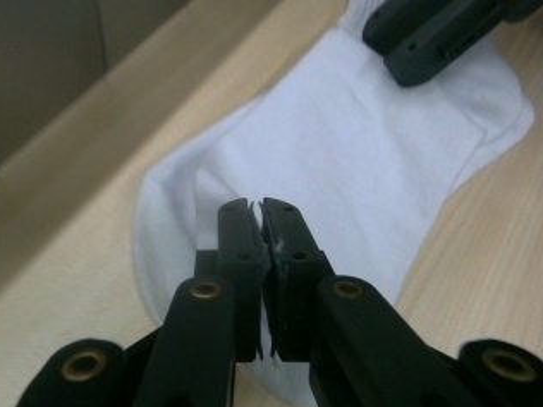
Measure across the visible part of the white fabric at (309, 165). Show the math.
True span ≈ 9.4 cm
Endpoints: (254, 99), (404, 278)
Span in pixels = √((404 - 254)² + (278 - 99)²) = 234 px
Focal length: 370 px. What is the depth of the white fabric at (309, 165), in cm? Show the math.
Depth = focal length · true span / span in pixels = 370 · 9.4 / 234 = 14.9 cm
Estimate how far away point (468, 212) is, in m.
0.16
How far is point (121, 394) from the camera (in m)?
0.05
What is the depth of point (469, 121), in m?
0.17
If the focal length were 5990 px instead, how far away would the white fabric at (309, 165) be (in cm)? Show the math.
Depth = focal length · true span / span in pixels = 5990 · 9.4 / 234 = 240.6 cm
